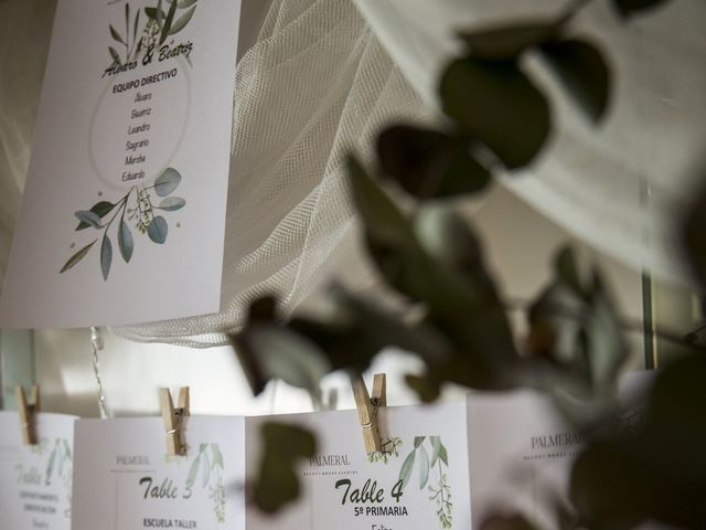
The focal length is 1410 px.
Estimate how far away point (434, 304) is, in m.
0.457
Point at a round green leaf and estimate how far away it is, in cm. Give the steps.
Position in the image: (496, 108)
Edges: (450, 65), (541, 148)
Span in pixels = √((541 − 450)² + (148 − 65)²) = 123 px
Actual span ≈ 4.0 cm
Distance = focal length × actual span / span in pixels = 1410 × 4.0 / 123 = 45.9 cm
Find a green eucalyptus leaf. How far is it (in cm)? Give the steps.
Position in the image: (429, 162)
Edges: (377, 144), (488, 182)
Span in pixels = √((488 − 377)² + (182 − 144)²) = 117 px
Actual span ≈ 3.9 cm
Distance = focal length × actual span / span in pixels = 1410 × 3.9 / 117 = 47.0 cm
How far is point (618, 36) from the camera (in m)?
0.680
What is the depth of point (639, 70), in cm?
68.1
